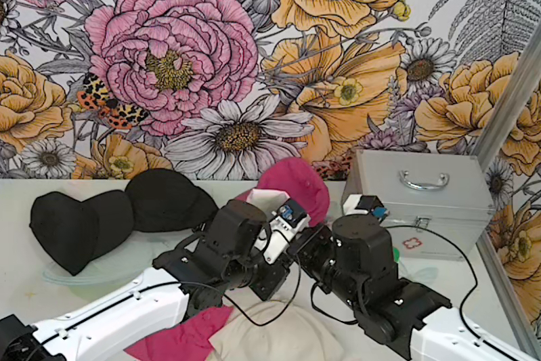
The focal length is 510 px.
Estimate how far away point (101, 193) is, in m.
1.208
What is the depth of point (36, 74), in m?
1.049
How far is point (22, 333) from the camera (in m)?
0.491
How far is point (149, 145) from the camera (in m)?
1.194
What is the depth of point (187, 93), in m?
1.081
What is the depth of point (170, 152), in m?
1.203
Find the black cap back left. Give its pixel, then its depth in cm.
(49, 215), 112.3 cm
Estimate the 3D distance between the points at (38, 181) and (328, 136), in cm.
70.6
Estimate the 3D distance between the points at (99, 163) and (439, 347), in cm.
90.4
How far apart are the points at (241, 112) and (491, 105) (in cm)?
54.3
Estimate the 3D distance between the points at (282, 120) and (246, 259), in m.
0.542
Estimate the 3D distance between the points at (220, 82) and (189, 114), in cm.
10.6
